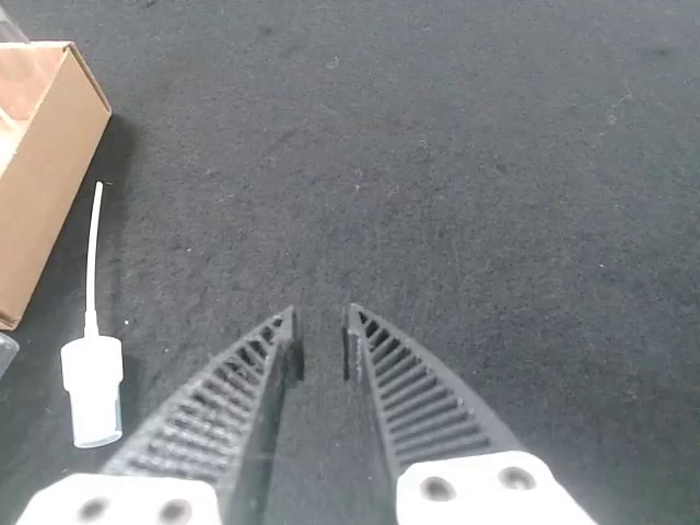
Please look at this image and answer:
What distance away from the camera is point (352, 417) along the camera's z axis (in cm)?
20.3

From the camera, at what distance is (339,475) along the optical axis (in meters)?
0.193

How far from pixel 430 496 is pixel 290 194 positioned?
0.682 feet

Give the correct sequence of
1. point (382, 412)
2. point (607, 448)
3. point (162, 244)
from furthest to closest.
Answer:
1. point (162, 244)
2. point (607, 448)
3. point (382, 412)

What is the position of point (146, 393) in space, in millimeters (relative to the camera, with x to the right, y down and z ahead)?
(-86, 60, 219)

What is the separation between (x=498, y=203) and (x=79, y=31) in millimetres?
339

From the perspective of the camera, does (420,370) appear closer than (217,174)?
Yes

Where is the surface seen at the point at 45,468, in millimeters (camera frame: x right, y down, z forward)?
(-124, 88, 207)

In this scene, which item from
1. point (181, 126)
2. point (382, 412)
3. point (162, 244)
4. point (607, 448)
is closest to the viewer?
point (382, 412)

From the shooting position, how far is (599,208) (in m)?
0.244

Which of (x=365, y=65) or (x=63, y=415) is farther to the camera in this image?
(x=365, y=65)

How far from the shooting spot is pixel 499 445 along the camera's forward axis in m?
0.089

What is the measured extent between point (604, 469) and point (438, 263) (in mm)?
106

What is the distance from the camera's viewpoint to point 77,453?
209mm

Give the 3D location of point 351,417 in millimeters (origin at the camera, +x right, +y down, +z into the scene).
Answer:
(4, 66, 203)

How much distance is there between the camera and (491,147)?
27.3 cm

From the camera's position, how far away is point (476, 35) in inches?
12.81

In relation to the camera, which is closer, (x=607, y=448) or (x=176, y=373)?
(x=607, y=448)

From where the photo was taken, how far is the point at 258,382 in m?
0.109

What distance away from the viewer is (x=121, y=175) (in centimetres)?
29.2

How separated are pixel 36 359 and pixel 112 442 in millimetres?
62

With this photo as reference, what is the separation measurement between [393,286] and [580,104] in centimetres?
15.8

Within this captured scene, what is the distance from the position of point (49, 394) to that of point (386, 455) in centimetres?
19.6
